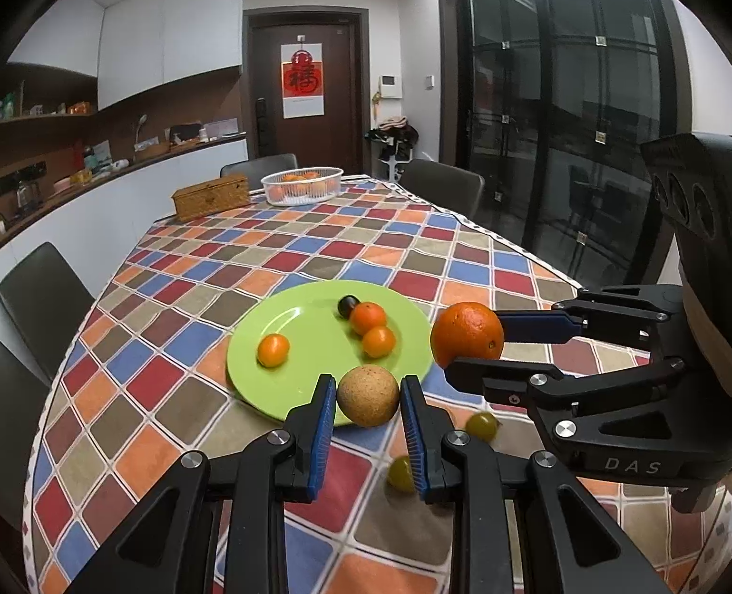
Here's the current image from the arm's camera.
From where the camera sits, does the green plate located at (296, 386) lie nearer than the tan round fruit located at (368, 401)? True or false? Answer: false
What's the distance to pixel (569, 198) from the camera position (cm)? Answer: It's 110.8 cm away.
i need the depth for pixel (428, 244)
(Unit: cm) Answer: Estimated at 54.7 cm.
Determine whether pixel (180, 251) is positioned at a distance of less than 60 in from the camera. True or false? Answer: true
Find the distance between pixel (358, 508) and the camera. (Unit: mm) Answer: 171 mm or so.
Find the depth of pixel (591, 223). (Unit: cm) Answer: Roughly 102.8 cm.
